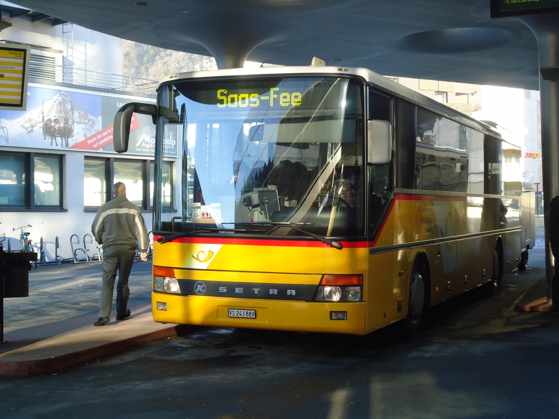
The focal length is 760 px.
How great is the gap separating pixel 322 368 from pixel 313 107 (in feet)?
9.22

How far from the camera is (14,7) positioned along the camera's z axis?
26484 mm

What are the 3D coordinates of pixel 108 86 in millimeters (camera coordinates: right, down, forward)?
(-7067, -5081, 31391)

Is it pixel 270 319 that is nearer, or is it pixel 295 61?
pixel 270 319

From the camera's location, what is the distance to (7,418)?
6102mm

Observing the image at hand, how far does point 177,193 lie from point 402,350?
327 cm

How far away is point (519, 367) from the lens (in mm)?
8078

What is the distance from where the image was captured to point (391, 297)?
898 centimetres

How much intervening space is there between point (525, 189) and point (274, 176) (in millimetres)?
15245

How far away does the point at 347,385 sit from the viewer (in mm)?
7199

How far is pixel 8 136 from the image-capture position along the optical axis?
23.5 m

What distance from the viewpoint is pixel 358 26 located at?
62.3 ft

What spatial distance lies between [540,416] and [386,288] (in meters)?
2.97

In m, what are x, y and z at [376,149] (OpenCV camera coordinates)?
(1.04, -0.65, 8.14)

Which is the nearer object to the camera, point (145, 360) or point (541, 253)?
point (145, 360)

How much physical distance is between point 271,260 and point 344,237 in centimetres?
83

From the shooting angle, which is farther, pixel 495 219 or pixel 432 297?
pixel 495 219

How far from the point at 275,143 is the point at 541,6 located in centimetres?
590

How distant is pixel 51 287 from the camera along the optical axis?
17.3m

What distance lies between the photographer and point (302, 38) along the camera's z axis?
66.9 feet

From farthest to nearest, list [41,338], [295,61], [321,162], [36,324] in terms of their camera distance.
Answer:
[295,61], [36,324], [41,338], [321,162]

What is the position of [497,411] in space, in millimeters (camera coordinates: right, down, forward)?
(1797, 1663, 6246)

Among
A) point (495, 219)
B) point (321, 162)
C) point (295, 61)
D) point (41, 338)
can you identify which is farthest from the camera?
point (295, 61)
